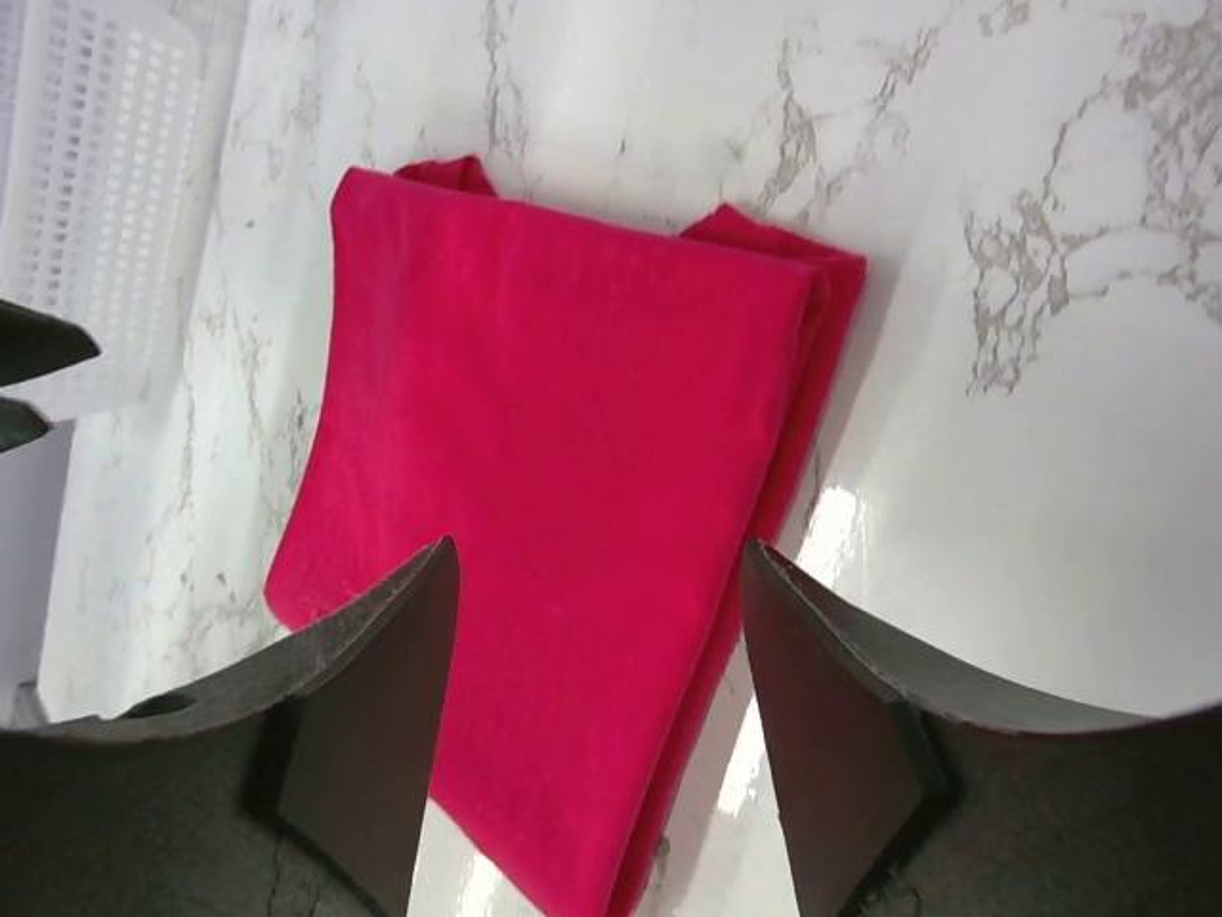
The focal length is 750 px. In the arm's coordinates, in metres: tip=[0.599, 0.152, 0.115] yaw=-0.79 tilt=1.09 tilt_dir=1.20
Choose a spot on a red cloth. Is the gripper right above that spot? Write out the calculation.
Red cloth: at (575, 396)
Going straight down, the gripper lands at: (800, 549)
Error right in the picture ≈ -0.074 m
Error up in the picture ≈ 0.052 m
Picture right, in the arm's axes = (cos(yaw), sin(yaw)) = (cos(-0.79), sin(-0.79)) = (0.704, -0.710)
Picture up, in the arm's axes = (-sin(yaw), cos(yaw)) = (0.710, 0.704)
Move = error right × picture right + error up × picture up = -0.074 × (0.704, -0.710) + 0.052 × (0.710, 0.704) = (-0.015, 0.089) m
New position = tip + move = (0.599, 0.152) + (-0.015, 0.089) = (0.584, 0.241) m
Length of the move = √((-0.015)² + 0.089²) = 0.090 m
Lined up (within 0.02 m)? 0.090 ≥ 0.02, so no
